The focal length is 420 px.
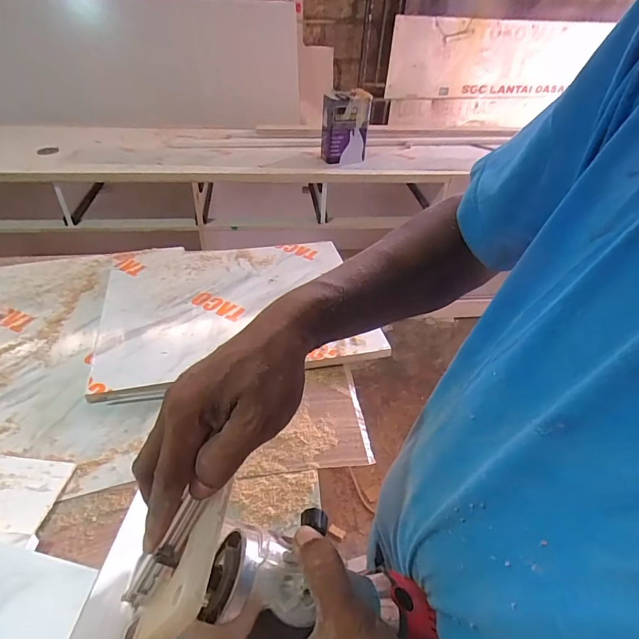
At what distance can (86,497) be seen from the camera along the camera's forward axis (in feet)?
1.794

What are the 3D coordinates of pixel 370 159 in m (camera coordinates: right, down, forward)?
(0.222, -0.689, 1.810)

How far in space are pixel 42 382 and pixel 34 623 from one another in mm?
381

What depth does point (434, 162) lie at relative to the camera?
6.068 ft

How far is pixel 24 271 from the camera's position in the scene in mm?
926

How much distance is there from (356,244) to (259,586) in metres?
1.837

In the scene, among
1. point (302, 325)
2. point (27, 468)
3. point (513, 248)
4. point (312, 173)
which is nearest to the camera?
point (302, 325)

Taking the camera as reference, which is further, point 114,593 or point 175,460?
point 114,593

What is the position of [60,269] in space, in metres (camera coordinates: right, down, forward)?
(-0.583, -0.112, 0.945)

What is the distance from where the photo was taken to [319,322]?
0.283 metres

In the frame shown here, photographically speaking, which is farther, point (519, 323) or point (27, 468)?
point (27, 468)

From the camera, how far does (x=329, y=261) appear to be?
0.962 m

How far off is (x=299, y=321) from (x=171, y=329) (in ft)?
1.826

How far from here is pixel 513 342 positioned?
0.248m

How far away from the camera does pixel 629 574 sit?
0.163 metres

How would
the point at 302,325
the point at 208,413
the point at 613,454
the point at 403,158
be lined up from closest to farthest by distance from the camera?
the point at 613,454, the point at 208,413, the point at 302,325, the point at 403,158

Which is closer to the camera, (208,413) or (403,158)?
(208,413)

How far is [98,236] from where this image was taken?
5.914ft

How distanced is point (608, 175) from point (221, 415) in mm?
242

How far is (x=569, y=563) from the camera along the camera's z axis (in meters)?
0.188

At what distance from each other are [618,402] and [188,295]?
77.8cm

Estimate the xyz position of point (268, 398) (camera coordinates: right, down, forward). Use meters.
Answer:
(-0.030, 0.046, 0.244)

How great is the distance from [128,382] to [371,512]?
103.4cm
